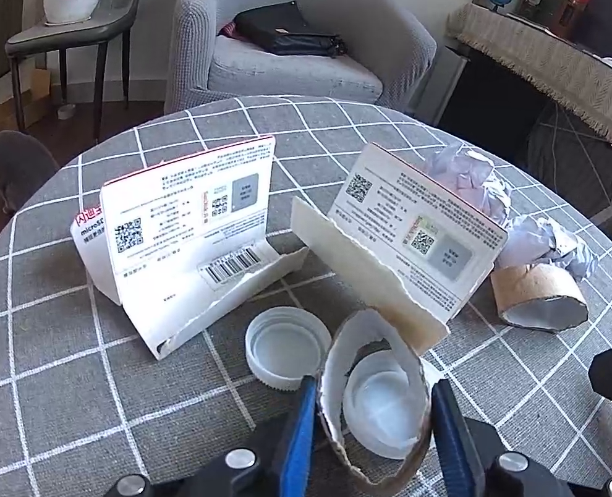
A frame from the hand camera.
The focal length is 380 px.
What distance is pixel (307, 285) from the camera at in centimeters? 16.5cm
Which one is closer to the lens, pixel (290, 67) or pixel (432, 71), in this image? Pixel (290, 67)
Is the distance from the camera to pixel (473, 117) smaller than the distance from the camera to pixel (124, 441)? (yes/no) No
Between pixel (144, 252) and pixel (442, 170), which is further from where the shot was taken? Pixel (442, 170)
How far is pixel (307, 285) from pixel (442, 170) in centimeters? 10.0cm
